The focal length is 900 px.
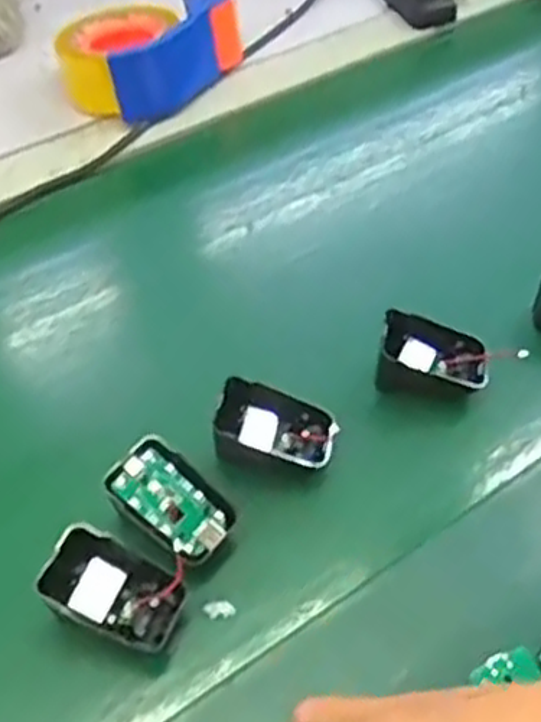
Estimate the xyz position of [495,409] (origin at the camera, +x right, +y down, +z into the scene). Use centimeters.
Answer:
(14.3, 3.1, 57.1)

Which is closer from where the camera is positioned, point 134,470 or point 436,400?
point 134,470

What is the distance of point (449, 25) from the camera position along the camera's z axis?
0.858 m

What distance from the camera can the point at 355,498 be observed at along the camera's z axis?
57.7 cm

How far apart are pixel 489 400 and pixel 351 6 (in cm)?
51.6

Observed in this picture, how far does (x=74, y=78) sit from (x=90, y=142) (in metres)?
0.062

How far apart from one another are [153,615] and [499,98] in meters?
0.556

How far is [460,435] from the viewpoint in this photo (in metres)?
0.564

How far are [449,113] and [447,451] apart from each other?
0.360 metres

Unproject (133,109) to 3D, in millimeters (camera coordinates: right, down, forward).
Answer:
(-112, -207, 742)

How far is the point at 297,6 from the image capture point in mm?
895

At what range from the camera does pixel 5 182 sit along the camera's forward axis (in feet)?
2.335

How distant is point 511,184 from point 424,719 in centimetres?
143.5

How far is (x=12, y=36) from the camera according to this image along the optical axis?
829mm

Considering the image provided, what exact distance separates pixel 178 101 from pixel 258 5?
0.210 meters

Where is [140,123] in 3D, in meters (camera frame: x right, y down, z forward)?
(-0.108, -0.197, 0.750)

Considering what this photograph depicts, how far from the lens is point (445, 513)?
22.67 inches

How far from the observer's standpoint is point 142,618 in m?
0.466

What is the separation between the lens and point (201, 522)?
48.6 centimetres
